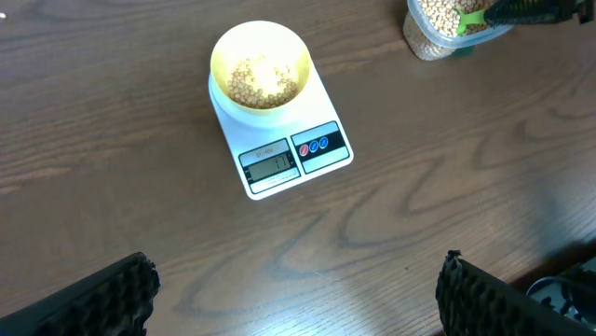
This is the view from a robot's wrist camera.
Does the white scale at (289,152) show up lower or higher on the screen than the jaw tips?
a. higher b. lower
a
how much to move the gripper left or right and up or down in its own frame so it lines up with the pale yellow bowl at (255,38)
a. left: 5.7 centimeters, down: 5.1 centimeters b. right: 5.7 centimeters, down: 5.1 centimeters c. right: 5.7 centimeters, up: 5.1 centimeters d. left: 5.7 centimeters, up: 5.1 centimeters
d
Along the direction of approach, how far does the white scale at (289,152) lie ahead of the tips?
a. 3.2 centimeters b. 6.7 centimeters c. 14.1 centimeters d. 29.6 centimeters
d
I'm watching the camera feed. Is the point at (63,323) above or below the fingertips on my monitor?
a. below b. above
a
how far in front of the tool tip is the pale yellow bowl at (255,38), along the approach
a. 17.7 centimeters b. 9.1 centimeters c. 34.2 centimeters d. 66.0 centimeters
c
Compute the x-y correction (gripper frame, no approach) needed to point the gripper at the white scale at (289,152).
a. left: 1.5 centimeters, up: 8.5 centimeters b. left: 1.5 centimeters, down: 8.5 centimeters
b
